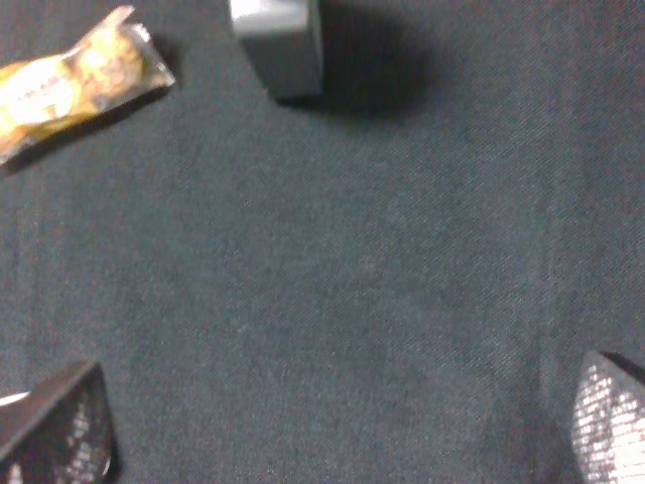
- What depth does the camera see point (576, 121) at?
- Point (576, 121) sits 0.354 meters from the camera.
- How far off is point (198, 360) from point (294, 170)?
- As the crow flies, point (294, 170) to point (198, 360) is 0.127 meters.
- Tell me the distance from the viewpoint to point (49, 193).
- Relative to the camera, point (49, 193) sits at a depth of 0.375 meters.
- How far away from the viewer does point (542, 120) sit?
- Point (542, 120) appears at a camera distance of 0.356 meters.
